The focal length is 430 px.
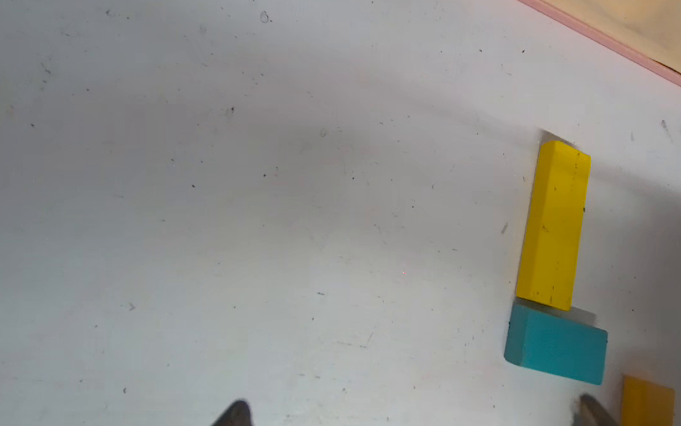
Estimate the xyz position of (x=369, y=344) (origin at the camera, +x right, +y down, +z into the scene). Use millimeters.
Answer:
(16, 59, 217)

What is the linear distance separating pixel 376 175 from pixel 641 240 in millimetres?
195

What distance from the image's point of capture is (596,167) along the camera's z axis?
26.2 centimetres

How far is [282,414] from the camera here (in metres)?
0.21

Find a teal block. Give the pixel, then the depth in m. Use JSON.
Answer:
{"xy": [553, 345], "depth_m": 0.227}

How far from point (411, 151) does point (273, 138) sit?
72 mm

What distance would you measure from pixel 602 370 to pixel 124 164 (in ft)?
0.86

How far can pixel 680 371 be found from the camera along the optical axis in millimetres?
269

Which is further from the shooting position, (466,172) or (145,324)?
(466,172)

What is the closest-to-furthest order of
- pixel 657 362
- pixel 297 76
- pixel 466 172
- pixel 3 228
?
pixel 3 228 < pixel 297 76 < pixel 466 172 < pixel 657 362

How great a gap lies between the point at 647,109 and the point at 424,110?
0.603 ft

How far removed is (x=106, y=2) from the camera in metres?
0.20

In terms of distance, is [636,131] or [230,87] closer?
[230,87]

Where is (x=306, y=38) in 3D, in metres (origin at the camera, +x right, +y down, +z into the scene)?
(-0.016, -0.083, 0.218)

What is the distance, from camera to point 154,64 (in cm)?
20.0

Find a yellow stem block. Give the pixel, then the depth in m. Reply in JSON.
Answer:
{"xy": [553, 226], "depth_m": 0.234}

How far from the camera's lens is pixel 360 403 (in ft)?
0.70

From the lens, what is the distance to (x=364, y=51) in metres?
0.23

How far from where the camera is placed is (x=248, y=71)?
20.9 centimetres
